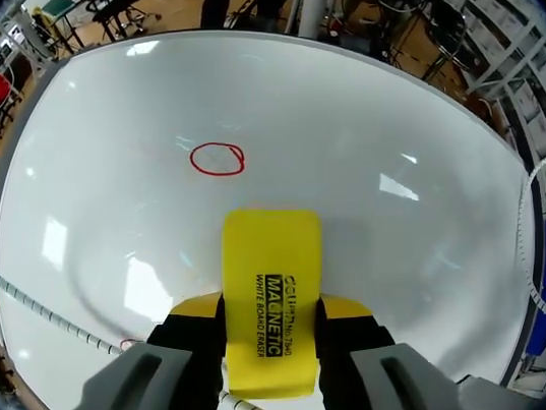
For the spot at (x=407, y=78) and the eraser at (x=270, y=282), which is farther from the camera? -> The spot at (x=407, y=78)
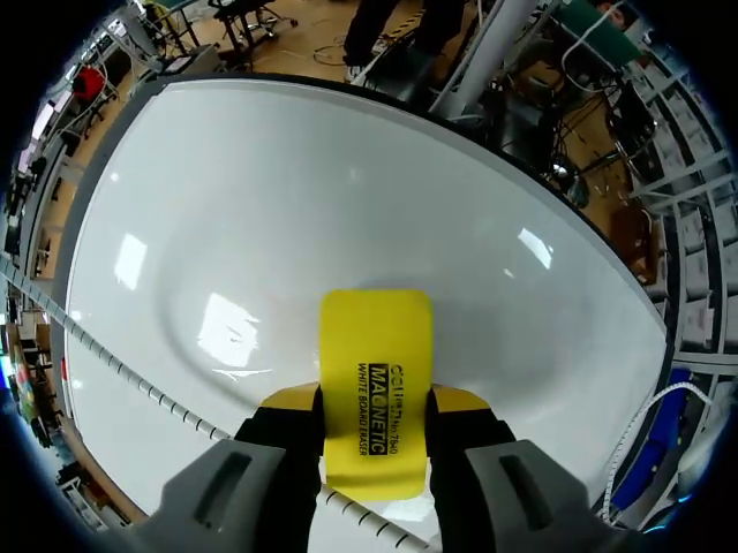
For the spot at (x=534, y=168) and the glossy white whiteboard at (x=347, y=196), which is farther from the camera? -> The spot at (x=534, y=168)
